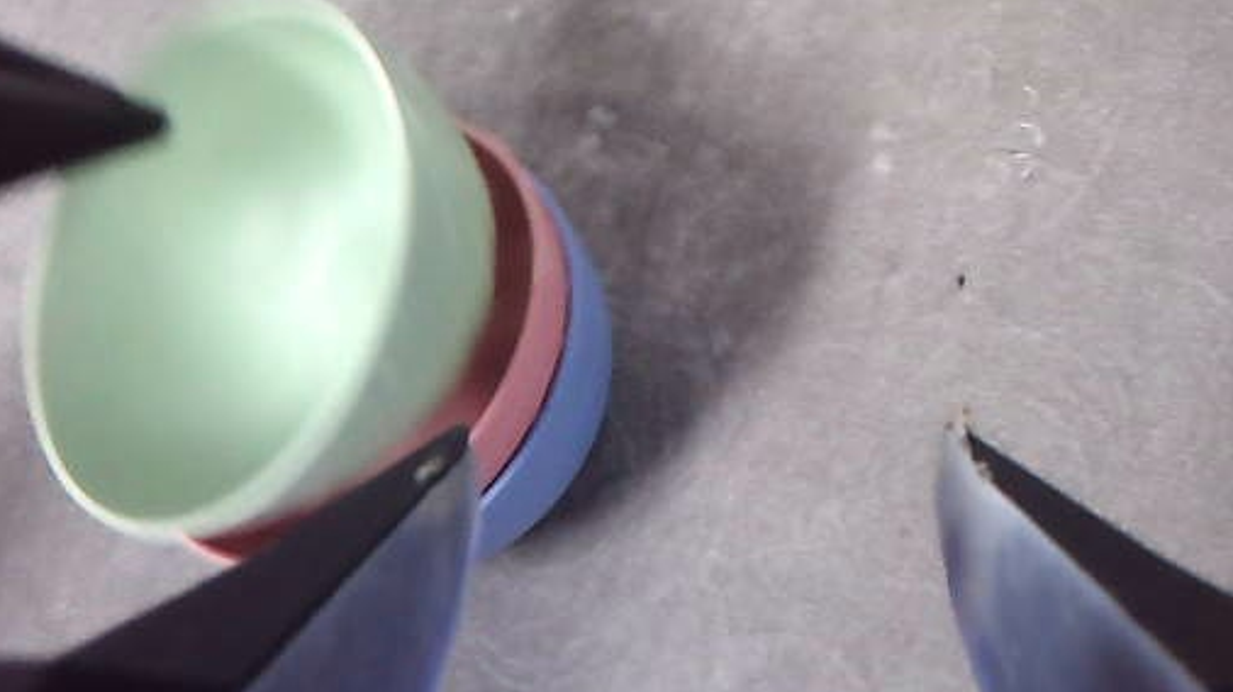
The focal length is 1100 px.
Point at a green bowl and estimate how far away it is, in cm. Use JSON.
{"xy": [242, 271], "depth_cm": 32.3}
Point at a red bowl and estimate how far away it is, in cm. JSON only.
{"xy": [529, 322], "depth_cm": 29.1}
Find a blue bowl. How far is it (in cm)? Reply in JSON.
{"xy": [571, 393], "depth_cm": 31.8}
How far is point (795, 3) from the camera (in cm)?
44.4
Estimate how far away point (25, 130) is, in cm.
25.0
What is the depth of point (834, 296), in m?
0.378
